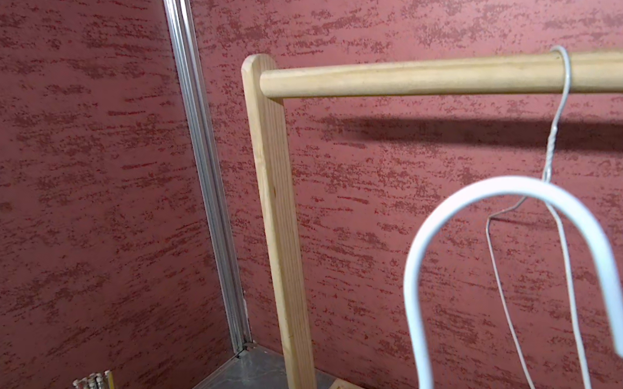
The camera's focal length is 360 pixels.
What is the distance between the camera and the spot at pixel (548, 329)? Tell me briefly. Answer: I'd estimate 45.9 centimetres.
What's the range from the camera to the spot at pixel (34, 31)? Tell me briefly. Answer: Estimated at 62.4 centimetres.
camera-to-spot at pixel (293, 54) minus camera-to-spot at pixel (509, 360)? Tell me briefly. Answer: The spot at pixel (293, 54) sits 12.6 centimetres further back.
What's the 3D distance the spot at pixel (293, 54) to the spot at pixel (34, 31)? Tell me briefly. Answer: ~36.3 centimetres
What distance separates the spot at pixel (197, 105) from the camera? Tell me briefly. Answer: That's 79.6 centimetres.
